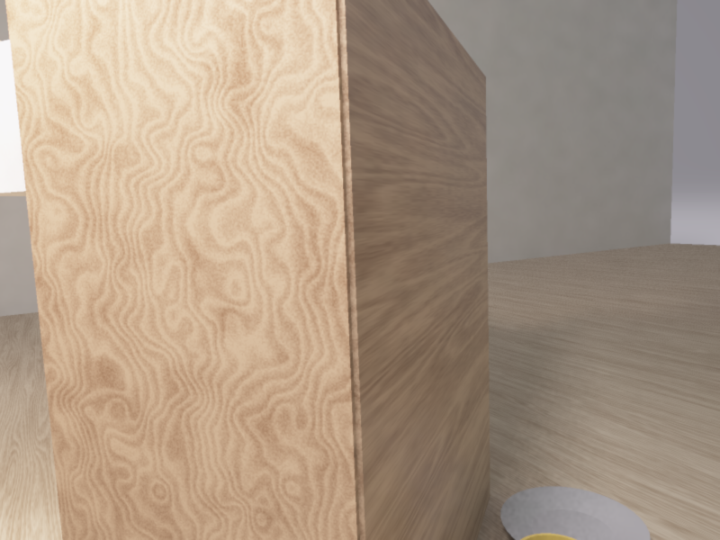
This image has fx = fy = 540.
Query: Is the spot at pixel 526,516 nearer to the camera than the spot at pixel 639,297, or the other way round?
Result: spot at pixel 526,516
Query: Depth order question: does the spot at pixel 544,466 come after the spot at pixel 176,215 going away from the camera?
Result: yes
Query: How far apart, point to point, are the spot at pixel 526,516 and the spot at pixel 513,537? In centimeters, please. Digits only.
Result: 7.0
Query: Compute the depth of the spot at pixel 567,523 in camera coordinates. In centimeters, please. Digits only.
Result: 70.2
Query: Along the viewing direction, how far away is the spot at pixel 513,537? In centimeters, please. Digits only.
Result: 65.5
Query: Distance of the spot at pixel 15,62 from the lens? In centimeters, please. Digits only.
Result: 37.5
